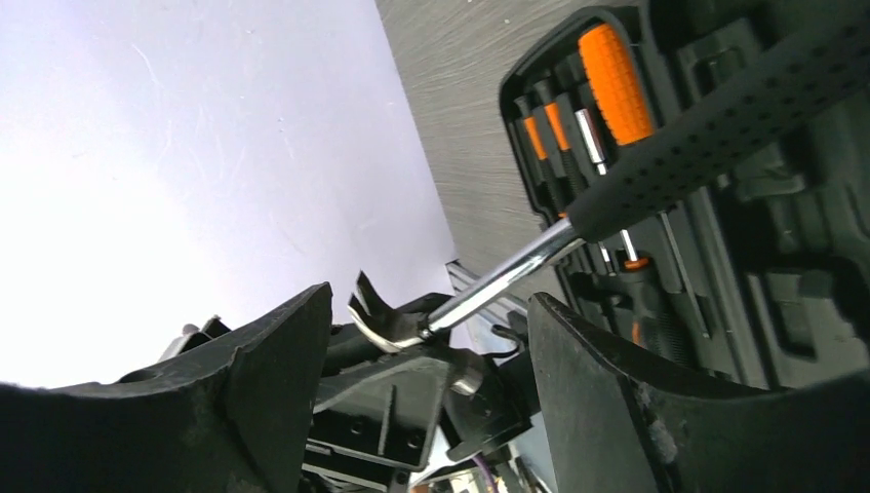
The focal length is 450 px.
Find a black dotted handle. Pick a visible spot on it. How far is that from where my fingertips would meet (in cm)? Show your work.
Where the fingertips would meet: at (428, 298), depth ≈ 14.9 cm
Black dotted handle: at (811, 71), depth ≈ 8.8 cm
Forward = object depth − fingertip depth = 8.8 − 14.9 = -6.1 cm
Right of the fingertips ≈ 7.8 cm
Down from the fingertips ≈ -5.2 cm
Distance = √(forward² + right² + down²) = √((-6.1)² + 7.8² + (-5.2)²) = 11.2 cm
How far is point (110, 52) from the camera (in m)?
0.537
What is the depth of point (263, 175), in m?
0.628
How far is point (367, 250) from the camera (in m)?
0.706
